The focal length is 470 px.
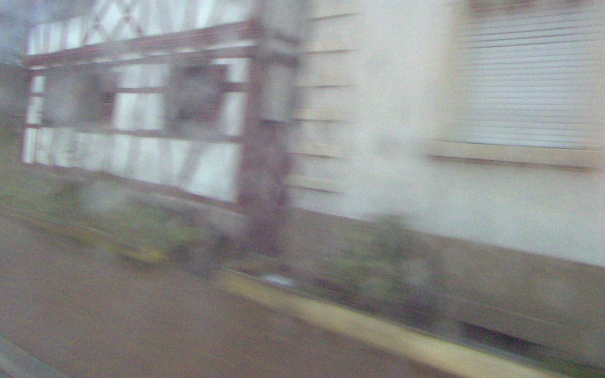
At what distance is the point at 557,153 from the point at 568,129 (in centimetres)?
29

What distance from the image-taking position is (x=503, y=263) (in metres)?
3.88

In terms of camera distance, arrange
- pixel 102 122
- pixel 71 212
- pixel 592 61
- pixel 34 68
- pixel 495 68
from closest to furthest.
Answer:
1. pixel 592 61
2. pixel 495 68
3. pixel 71 212
4. pixel 102 122
5. pixel 34 68

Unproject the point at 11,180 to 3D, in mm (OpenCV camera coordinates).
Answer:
(-5679, -171, 9584)

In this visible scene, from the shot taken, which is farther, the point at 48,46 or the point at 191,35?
the point at 48,46

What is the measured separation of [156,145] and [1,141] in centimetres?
739

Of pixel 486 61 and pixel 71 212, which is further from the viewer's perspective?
pixel 71 212

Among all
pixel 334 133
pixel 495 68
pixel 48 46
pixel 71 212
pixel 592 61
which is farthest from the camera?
pixel 48 46

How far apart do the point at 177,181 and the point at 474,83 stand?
15.4ft

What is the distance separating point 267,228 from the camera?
20.1ft

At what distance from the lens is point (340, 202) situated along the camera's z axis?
5.03 metres

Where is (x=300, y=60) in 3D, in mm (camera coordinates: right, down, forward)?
(-24, -1782, 6724)

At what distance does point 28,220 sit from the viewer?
6.94 metres

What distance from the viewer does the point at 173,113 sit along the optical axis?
753 cm

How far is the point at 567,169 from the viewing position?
360 centimetres

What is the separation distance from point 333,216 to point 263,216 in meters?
1.42

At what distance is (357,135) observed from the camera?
16.3 ft

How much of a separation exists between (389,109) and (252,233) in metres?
2.64

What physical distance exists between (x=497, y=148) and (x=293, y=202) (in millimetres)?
2714

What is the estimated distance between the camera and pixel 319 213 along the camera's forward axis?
5185mm

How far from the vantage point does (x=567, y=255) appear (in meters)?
3.61

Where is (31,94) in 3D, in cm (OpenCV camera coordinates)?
(-637, -215, 1140)

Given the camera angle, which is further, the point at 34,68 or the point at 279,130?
the point at 34,68
